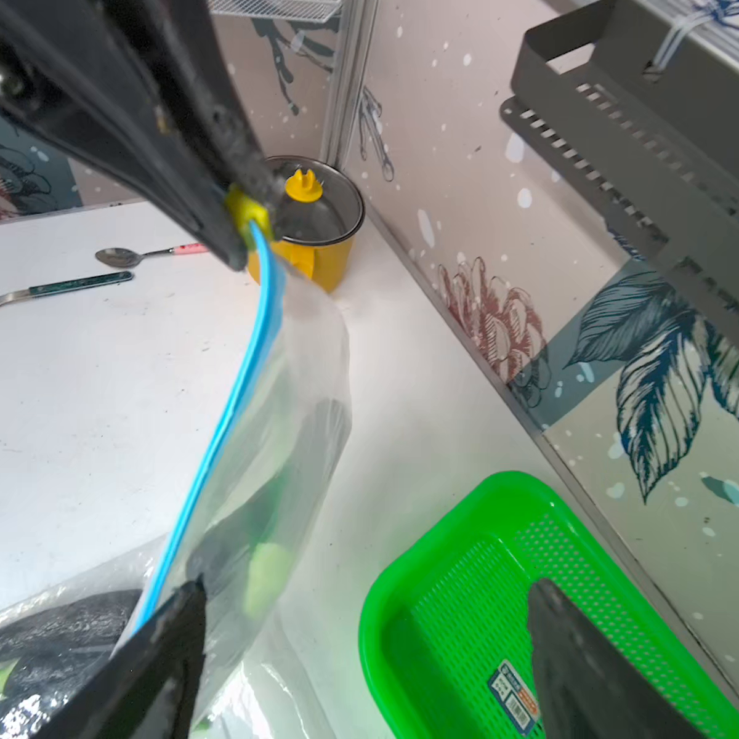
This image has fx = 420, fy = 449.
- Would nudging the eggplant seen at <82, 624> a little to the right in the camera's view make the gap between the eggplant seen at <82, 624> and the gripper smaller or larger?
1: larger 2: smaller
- 2
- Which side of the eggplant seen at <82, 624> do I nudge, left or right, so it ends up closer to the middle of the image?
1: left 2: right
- 1
